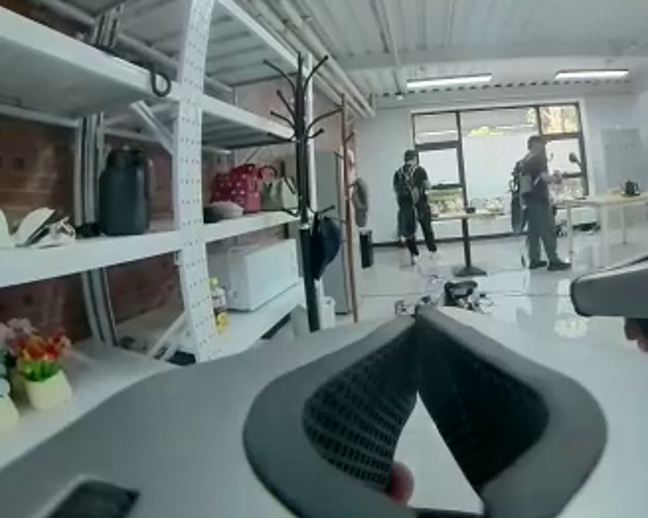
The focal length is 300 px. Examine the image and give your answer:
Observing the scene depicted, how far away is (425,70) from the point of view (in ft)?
11.659

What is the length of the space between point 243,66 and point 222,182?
2.343ft

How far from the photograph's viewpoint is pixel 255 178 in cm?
144.3

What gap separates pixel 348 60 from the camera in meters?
3.254

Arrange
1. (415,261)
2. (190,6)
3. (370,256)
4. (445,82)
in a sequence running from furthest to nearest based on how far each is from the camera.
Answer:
(370,256)
(415,261)
(445,82)
(190,6)

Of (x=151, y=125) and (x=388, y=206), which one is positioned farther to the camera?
(x=388, y=206)

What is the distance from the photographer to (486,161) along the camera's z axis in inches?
165.62

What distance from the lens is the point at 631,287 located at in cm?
11.6

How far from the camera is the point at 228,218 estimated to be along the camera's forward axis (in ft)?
3.935

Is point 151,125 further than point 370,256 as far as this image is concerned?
No

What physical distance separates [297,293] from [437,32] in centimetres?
312.4

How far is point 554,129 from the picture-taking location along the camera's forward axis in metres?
3.724

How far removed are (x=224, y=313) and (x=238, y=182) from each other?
58.1 centimetres

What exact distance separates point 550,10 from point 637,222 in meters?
4.604

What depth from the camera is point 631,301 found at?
0.118 m

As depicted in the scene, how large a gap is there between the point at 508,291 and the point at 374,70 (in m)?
3.101

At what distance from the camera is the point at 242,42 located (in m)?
1.215

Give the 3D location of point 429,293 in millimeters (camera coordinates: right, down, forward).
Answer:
(1030, 379, 2917)

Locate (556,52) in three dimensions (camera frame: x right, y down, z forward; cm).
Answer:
(285.1, -251.3, 235.2)

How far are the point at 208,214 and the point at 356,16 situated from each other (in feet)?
8.493

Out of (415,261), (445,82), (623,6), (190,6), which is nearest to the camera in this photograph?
(190,6)

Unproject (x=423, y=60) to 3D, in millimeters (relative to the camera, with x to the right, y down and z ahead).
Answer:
(1140, -2434, 2967)

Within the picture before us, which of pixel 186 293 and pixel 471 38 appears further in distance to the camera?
pixel 471 38
